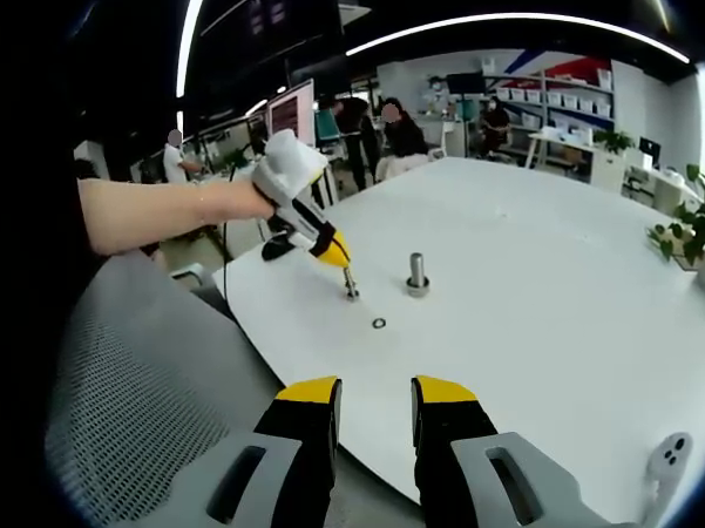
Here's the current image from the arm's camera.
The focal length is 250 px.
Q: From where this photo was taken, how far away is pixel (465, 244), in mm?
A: 468 mm.
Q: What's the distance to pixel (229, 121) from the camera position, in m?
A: 3.88 m.
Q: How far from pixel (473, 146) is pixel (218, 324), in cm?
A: 493 cm.
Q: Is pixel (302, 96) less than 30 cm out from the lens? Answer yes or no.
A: No.
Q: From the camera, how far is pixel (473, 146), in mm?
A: 3916 mm.
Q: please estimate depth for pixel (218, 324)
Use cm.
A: 35 cm.
